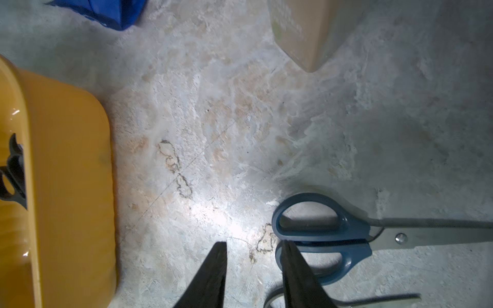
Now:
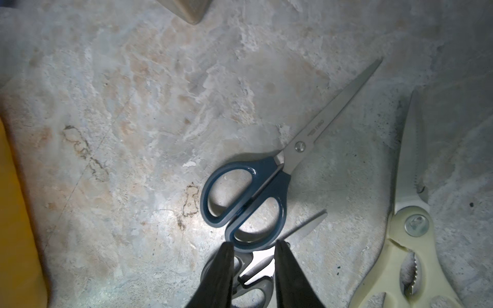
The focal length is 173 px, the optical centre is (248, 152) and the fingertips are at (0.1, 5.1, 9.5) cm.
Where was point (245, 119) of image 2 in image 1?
[341, 175]
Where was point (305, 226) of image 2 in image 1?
[388, 302]
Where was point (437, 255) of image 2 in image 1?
out of view
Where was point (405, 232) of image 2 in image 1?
out of view
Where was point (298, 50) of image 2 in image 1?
[418, 119]
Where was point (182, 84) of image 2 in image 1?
[283, 126]
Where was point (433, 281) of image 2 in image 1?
out of view
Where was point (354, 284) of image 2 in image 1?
out of view
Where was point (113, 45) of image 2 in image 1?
[222, 76]
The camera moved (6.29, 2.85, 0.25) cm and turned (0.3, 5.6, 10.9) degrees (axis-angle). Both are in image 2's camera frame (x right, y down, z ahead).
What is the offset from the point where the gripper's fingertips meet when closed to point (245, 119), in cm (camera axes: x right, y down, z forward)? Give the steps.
In image 1: (341, 175)
Lens distortion: small
Without the rotation = (341, 175) rotated by (-0.3, -5.6, -10.9) degrees = (323, 159)
Parallax in x = 323 - 245 = 78 px
Pixels from centre = 323 - 248 = 75 px
Depth = (focal length * move right - pixels from centre * move ahead) / parallax = (173 * 6.29 - 75 * 0.25) / 78 = (1088.17 - 18.75) / 78 = 1069.42 / 78 = 13.7 cm
Right of the camera ≈ -0.3 cm
Down from the camera ≈ -2.4 cm
Offset = (right, down, depth) - fingertips = (-0.3, -2.4, 13.7) - (0.1, 5.1, 9.5) = (-0.4, -7.5, 4.2) cm
If I closed now, would that point be between the fingertips? no
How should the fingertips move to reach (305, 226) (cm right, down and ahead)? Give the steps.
In image 1: (388, 302)
Lens distortion: small
Without the rotation = (388, 302) rotated by (-0.3, -5.6, -10.9) degrees = (386, 267)
Parallax in x = 386 - 305 = 81 px
Pixels from centre = 386 - 248 = 138 px
Depth = (focal length * move right - pixels from centre * move ahead) / parallax = (173 * 6.29 - 138 * 0.25) / 81 = (1088.17 - 34.5) / 81 = 1053.67 / 81 = 13.0 cm
Right of the camera ≈ 4.3 cm
Down from the camera ≈ 5.2 cm
Offset = (right, down, depth) - fingertips = (4.3, 5.2, 13.0) - (0.1, 5.1, 9.5) = (4.2, 0.1, 3.5) cm
If I closed now, would that point be between the fingertips? no
